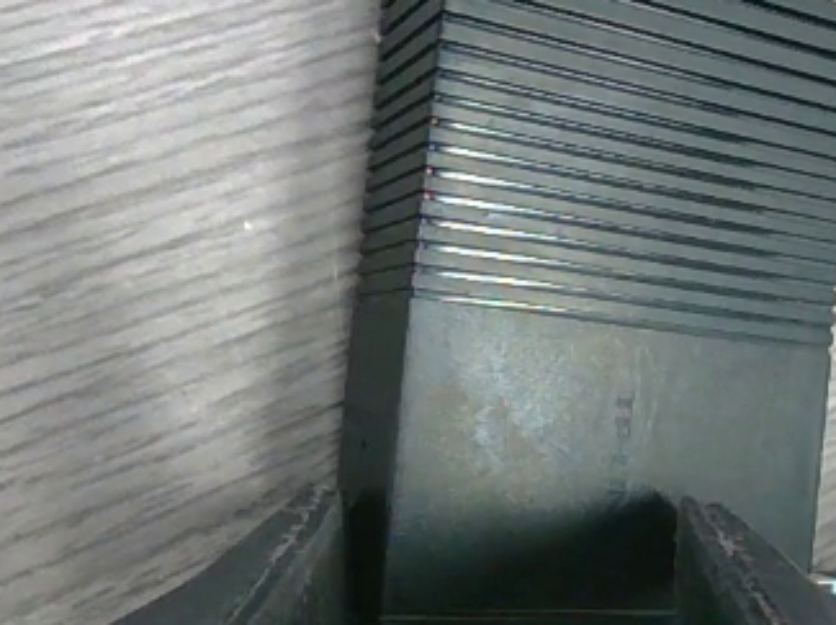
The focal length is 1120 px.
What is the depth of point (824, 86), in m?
0.159
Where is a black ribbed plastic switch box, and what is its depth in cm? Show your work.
Pixel: (616, 83)
Edges: (364, 247), (835, 291)
Apparent size = sqrt((835 - 364)**2 + (291 - 247)**2) = 473 px
Actual size ~ 6.7 cm
Distance = focal length * actual size / apparent size = 1120 * 6.7 / 473 = 15.9 cm
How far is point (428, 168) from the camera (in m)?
0.136
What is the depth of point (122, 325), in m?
0.146
